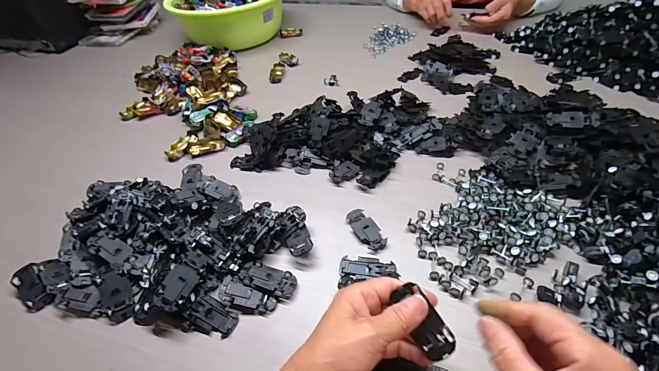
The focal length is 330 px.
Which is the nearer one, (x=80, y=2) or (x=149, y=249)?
(x=149, y=249)

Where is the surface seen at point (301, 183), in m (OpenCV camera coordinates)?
(-0.043, -0.002, 0.506)

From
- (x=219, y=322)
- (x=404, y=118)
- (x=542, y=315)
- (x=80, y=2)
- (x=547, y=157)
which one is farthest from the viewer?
(x=80, y=2)

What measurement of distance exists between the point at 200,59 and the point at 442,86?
1.803 ft

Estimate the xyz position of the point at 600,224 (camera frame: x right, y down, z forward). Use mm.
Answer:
(328, 47, 398)

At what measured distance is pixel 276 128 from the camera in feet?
1.792

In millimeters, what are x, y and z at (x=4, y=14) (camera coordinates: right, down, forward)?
(-914, -481, 928)

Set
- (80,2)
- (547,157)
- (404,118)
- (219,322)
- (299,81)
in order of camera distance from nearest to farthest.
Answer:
(219,322) → (547,157) → (404,118) → (299,81) → (80,2)

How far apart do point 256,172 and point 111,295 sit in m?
0.250

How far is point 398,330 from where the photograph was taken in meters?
0.252

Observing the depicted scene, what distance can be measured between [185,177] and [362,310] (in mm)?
375

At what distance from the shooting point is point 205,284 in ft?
1.279

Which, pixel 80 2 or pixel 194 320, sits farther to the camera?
pixel 80 2

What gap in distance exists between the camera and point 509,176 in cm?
45.2

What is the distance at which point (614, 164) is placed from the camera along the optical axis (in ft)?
1.502

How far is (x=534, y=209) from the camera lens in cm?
39.9

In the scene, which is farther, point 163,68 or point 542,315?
point 163,68

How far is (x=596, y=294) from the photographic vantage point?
0.343m

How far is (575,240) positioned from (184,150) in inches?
23.16

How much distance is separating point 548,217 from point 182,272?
1.414 ft

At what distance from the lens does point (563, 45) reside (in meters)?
0.680

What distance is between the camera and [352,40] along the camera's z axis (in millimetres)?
851

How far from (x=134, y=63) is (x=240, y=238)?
0.930 m
